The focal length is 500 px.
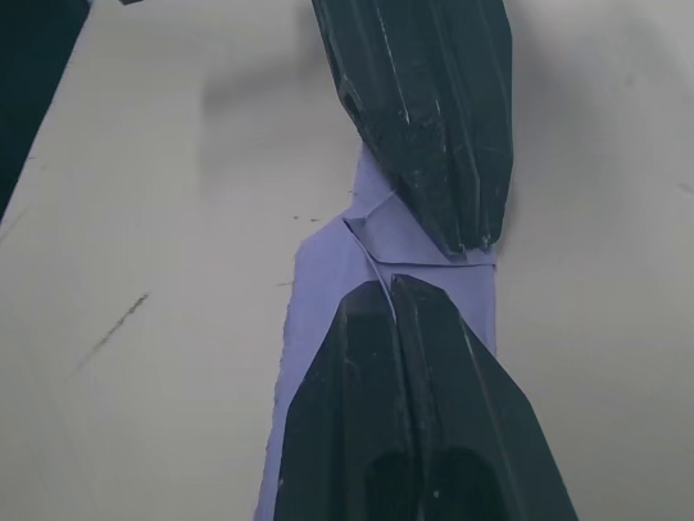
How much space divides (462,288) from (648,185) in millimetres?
46

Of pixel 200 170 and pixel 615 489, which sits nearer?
pixel 615 489

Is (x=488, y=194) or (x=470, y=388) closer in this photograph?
(x=470, y=388)

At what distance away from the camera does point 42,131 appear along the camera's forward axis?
5.70 inches

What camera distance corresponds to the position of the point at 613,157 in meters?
0.107

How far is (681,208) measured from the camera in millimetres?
101

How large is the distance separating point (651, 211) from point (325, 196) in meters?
0.068

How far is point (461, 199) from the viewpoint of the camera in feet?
0.321

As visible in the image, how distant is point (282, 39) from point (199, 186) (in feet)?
0.178

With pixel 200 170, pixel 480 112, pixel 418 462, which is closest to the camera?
pixel 418 462

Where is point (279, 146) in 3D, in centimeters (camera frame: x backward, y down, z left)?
(-12.4, -2.8, 1.7)

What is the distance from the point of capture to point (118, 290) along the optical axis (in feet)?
0.371

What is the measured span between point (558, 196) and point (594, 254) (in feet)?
0.046

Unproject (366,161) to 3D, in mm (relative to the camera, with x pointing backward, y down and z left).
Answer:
(-116, -23, -4)

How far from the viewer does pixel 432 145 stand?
97mm

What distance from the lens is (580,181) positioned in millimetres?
105

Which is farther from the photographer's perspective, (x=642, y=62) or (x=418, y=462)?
(x=642, y=62)

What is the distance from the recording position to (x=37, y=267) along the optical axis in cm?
11.9

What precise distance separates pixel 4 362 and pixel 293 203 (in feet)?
0.234

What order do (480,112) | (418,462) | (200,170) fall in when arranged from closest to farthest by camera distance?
(418,462) < (480,112) < (200,170)

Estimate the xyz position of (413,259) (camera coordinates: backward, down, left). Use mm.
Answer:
(-101, 0, -13)

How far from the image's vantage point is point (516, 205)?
0.104m
